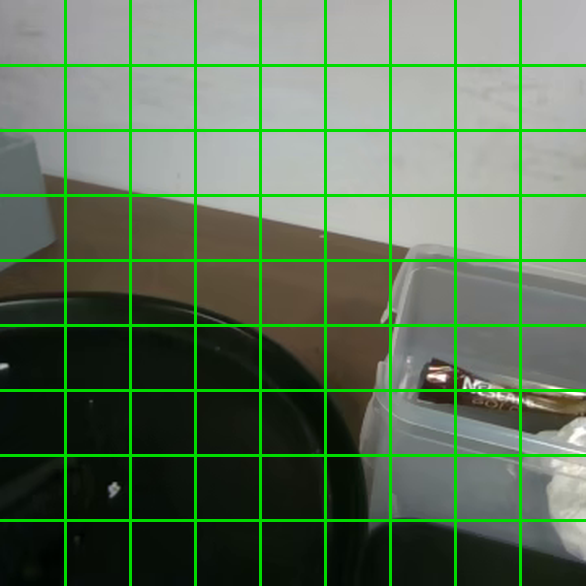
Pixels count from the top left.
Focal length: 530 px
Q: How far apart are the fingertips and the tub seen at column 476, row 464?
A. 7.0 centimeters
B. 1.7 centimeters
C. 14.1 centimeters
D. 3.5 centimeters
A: C.
